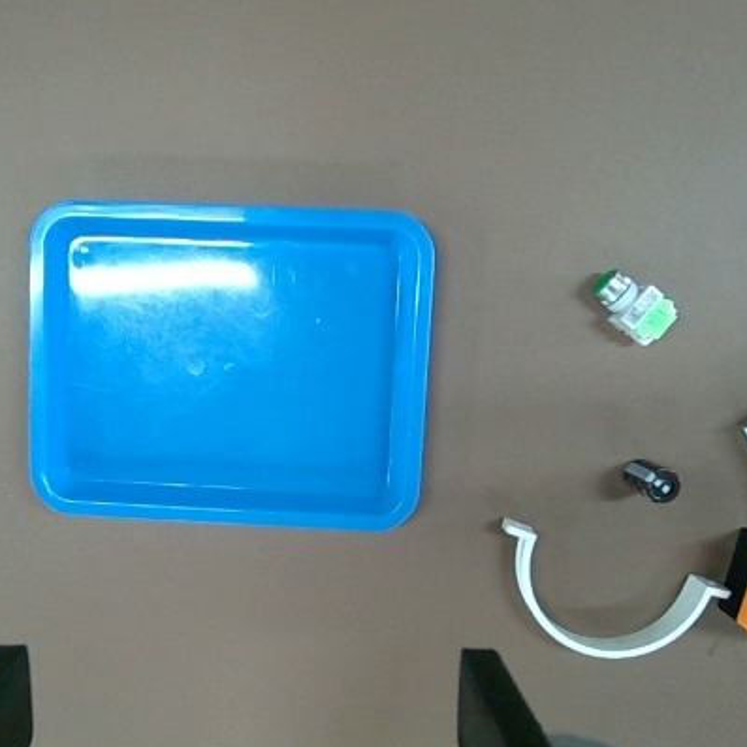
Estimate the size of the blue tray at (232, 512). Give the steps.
Real span ≈ 33.5 cm
Edges: (29, 357), (428, 373)
Span in the image = √((428 − 29)² + (373 − 357)²) = 399 px
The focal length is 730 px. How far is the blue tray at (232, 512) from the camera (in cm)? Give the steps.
Depth = focal length × real span ÷ span in the image = 730 × 33.5 ÷ 399 = 61.3 cm
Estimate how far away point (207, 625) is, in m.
0.66
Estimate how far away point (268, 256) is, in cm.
61.8
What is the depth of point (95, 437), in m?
0.64
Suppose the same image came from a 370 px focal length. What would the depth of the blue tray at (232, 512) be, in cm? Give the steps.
Depth = focal length × real span ÷ span in the image = 370 × 33.5 ÷ 399 = 31.1 cm
